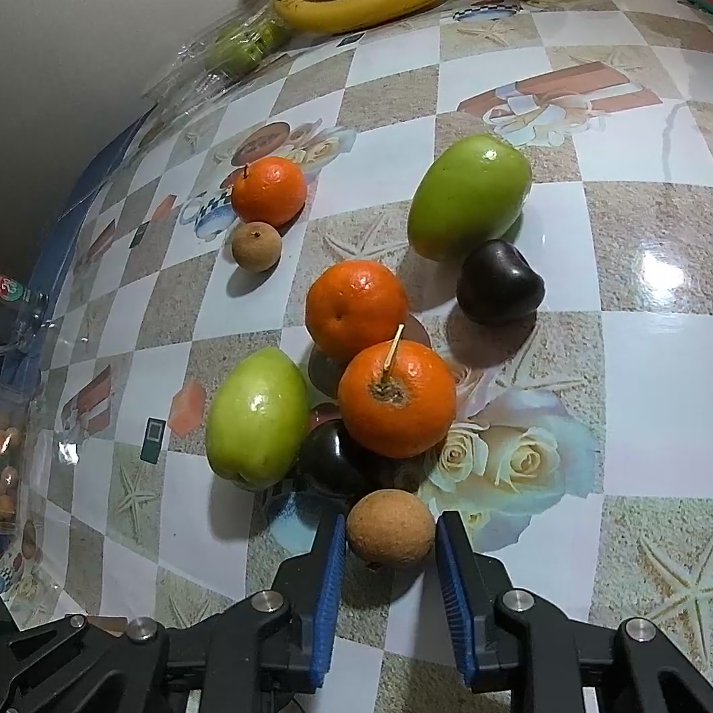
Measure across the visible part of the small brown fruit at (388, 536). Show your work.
Real size ~ 2.2 cm
Opposite edges: (383, 564), (397, 489)
Size in pixels = sqrt((397 - 383)**2 + (564 - 489)**2) = 76 px
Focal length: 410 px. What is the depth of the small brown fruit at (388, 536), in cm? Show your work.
Depth = focal length * real size / size in pixels = 410 * 2.2 / 76 = 11.9 cm
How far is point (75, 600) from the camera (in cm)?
22.0
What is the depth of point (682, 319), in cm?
11.1
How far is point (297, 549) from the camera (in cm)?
15.3
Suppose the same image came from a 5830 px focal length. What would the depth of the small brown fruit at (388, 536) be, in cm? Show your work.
Depth = focal length * real size / size in pixels = 5830 * 2.2 / 76 = 168.8 cm
